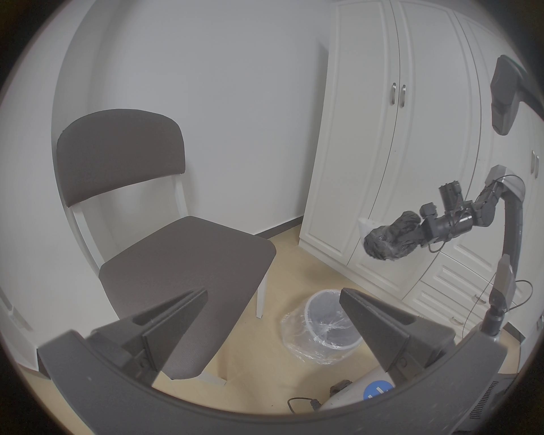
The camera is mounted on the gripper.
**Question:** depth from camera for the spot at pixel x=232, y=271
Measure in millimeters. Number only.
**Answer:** 309

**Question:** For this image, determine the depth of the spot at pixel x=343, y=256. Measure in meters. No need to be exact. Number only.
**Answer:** 0.84

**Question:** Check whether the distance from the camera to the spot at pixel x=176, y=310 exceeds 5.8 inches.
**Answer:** no

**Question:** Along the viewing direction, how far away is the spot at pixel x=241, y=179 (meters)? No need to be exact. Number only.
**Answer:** 0.79

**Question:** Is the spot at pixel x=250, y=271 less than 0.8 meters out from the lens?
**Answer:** yes

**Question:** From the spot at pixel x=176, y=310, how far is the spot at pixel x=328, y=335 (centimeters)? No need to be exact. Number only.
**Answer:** 61

